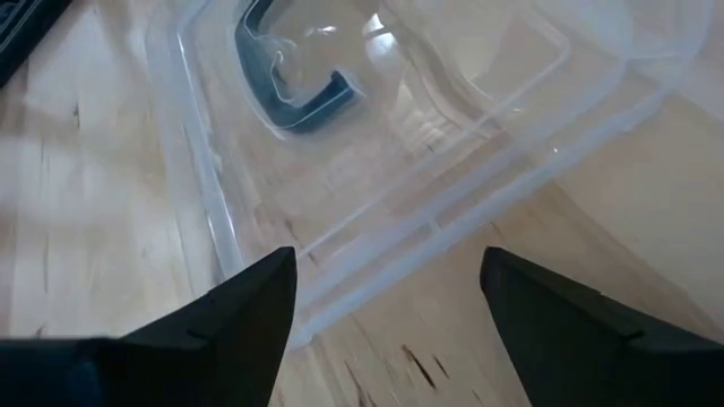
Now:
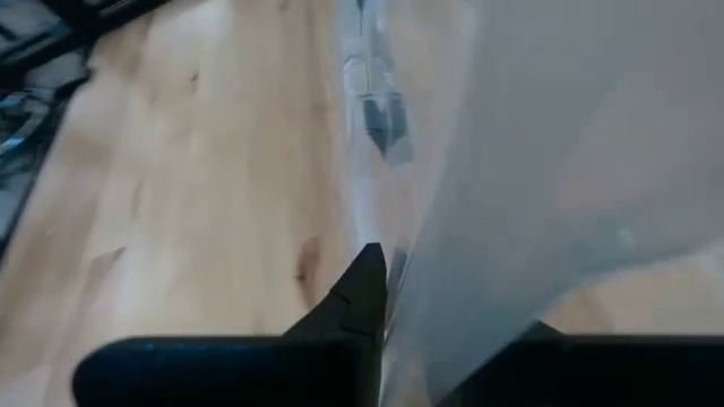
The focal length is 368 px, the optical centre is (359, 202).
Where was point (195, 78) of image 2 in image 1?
[76, 113]
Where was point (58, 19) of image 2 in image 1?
out of view
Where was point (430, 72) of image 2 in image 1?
out of view
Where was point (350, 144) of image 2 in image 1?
[234, 111]
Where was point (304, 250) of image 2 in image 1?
[214, 256]
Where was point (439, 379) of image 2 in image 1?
on the gripper
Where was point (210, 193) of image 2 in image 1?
[112, 228]
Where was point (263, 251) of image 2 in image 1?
[173, 274]
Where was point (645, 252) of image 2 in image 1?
[615, 97]
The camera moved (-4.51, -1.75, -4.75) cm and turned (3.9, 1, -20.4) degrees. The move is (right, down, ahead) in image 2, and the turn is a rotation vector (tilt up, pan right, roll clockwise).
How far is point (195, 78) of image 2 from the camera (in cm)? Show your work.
Same point in image 1: (76, 113)
Lens distortion: small
Corrected for the turn = (76, 113) rotated by (-3.9, -1, 20.4) degrees = (117, 45)
Disparity in x = 117 − 195 = -78 px
Pixels from centre = 117 − 359 = -242 px
Depth = (focal length × move right − pixels from centre × move ahead) ÷ disparity = (368 × (-4.51) − (-242) × (-4.75)) ÷ (-78) = (-1659.68 − 1149.5) ÷ (-78) = -2809.18 ÷ (-78) = 36.0 cm
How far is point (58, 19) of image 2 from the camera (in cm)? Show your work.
Same point in image 1: out of view, so can't triangulate
Depth ≈ 52.7 cm
